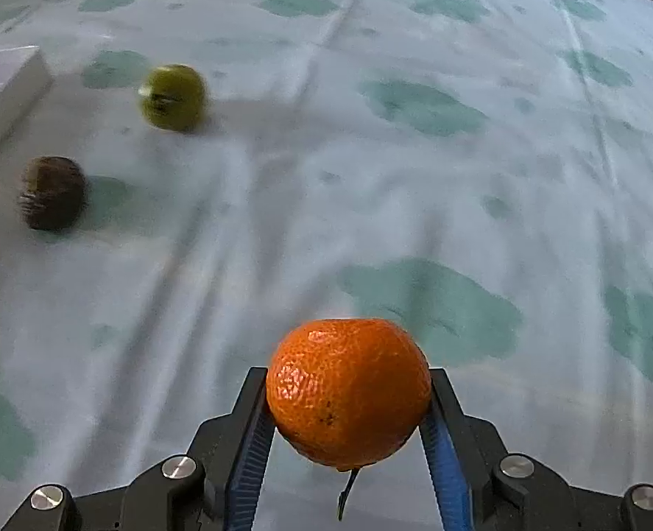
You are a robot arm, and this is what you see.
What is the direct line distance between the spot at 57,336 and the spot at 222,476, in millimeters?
132 millimeters.
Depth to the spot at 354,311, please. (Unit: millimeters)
172 millimeters.
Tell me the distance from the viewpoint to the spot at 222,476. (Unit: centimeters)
7.5 centimeters.
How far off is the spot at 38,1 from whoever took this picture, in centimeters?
36.4 centimeters.
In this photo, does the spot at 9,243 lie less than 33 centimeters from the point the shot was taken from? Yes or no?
Yes.
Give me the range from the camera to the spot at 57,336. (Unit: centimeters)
16.6 centimeters.
